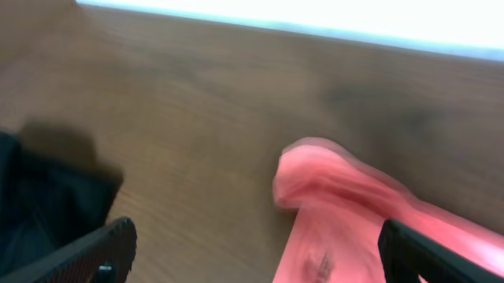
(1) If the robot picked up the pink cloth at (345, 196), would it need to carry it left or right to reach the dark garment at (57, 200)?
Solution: left
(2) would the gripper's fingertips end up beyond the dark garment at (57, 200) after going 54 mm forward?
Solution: no
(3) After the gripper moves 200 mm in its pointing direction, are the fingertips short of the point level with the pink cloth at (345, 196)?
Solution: no
